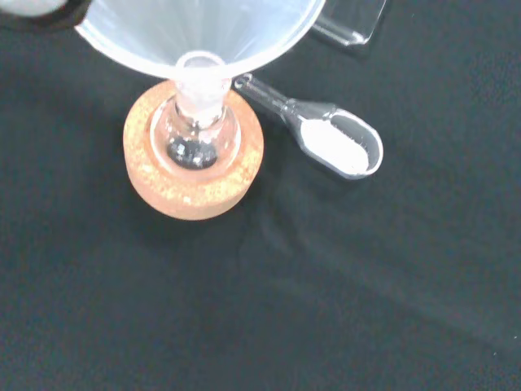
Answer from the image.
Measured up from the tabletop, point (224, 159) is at 3.3 centimeters.
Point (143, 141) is 2.8 centimeters above the tabletop.
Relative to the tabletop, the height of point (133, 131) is 2.7 centimeters.
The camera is 28.8 centimeters above the tabletop.
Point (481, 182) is 0.0 centimeters above the tabletop.
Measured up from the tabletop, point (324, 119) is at 1.6 centimeters.
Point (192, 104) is 8.4 centimeters above the tabletop.
